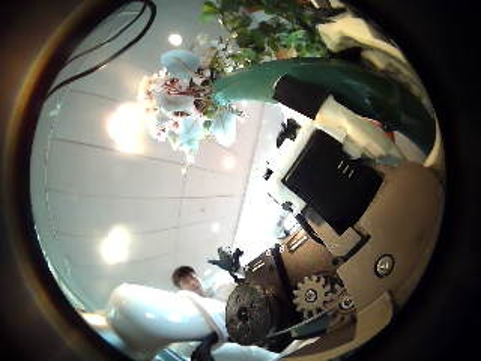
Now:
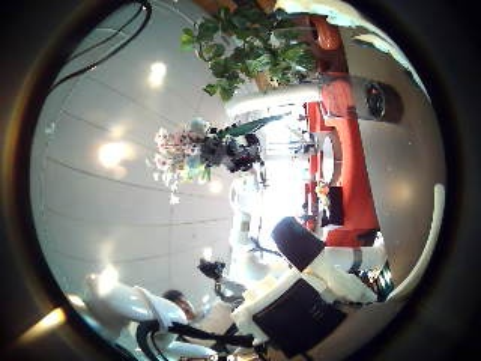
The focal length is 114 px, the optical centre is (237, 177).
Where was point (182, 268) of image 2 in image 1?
[189, 242]
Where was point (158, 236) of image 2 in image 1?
[168, 210]
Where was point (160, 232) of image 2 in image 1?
[170, 206]
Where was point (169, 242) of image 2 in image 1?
[178, 216]
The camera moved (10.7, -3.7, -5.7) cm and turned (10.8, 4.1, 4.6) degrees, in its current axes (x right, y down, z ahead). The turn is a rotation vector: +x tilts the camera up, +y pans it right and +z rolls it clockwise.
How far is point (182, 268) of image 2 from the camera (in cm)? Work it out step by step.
Same point in image 1: (189, 242)
Lens distortion: too large to triangulate
Depth ~ 187.0 cm
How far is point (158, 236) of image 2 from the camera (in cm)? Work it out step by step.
Same point in image 1: (168, 210)
Lens distortion: too large to triangulate
Depth ~ 156.8 cm
